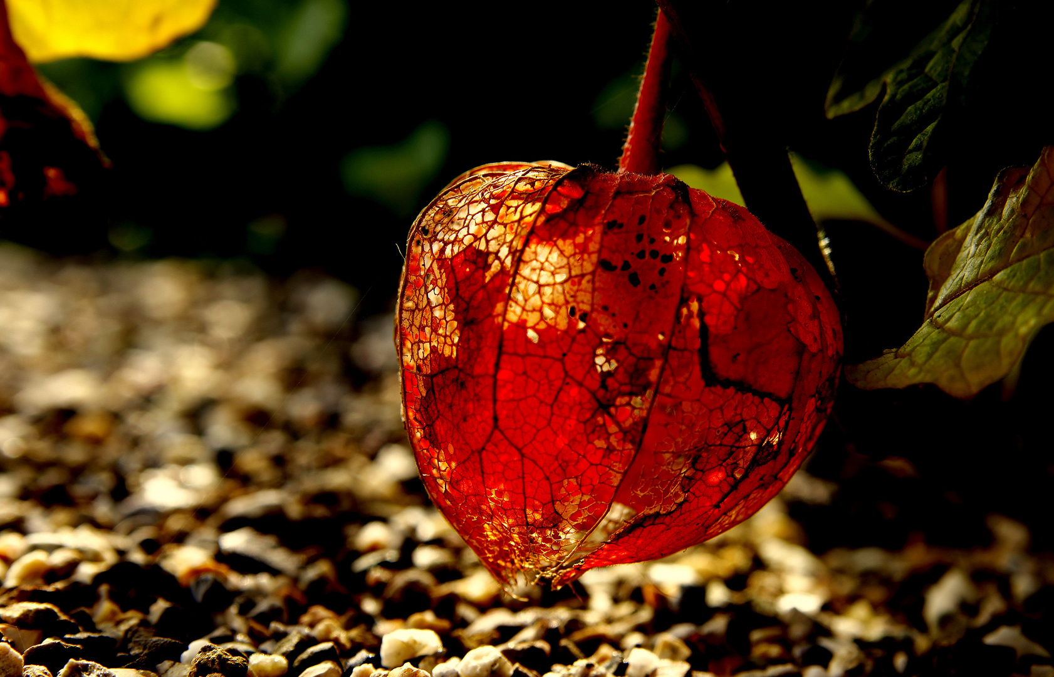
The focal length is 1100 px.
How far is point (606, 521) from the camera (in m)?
0.12
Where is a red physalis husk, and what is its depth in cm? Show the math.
Position in the image: (605, 365)
Opposite edges: (400, 346), (833, 387)
Size in the image = sqrt((833 - 400)**2 + (387 - 346)**2) = 435 px
Actual size ~ 4.7 cm
Depth = focal length * actual size / size in the image = 1100 * 4.7 / 435 = 11.9 cm
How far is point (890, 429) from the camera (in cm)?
13.5
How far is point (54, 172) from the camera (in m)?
0.15
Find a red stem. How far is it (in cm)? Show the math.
Position in the image: (648, 108)
Opposite edges: (638, 173), (665, 17)
Size in the image = sqrt((665 - 638)**2 + (173 - 17)**2) = 158 px
Actual size ~ 1.9 cm
Depth = focal length * actual size / size in the image = 1100 * 1.9 / 158 = 13.2 cm
